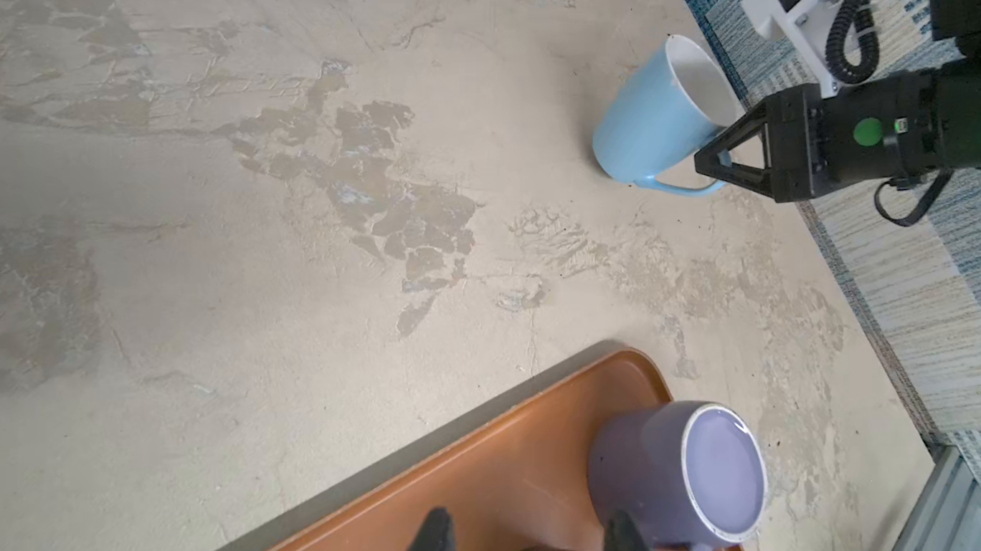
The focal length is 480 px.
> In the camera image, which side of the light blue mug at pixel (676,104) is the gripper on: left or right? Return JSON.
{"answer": "left"}
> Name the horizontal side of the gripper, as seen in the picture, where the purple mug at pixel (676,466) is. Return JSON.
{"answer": "right"}
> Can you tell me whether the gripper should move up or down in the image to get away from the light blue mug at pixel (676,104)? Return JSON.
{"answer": "down"}
